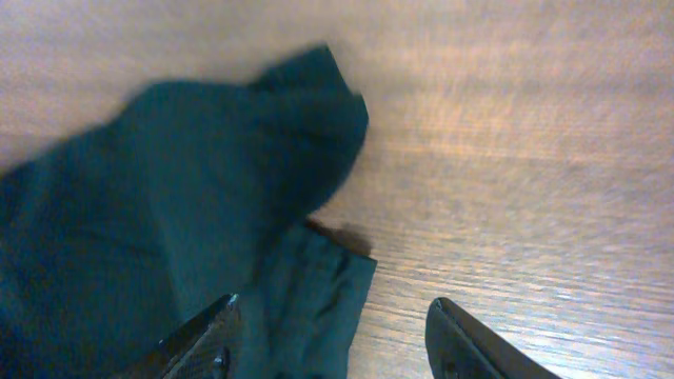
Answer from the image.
From the fingertips, the distance to the black cloth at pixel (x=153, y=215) comes to 17.6cm.
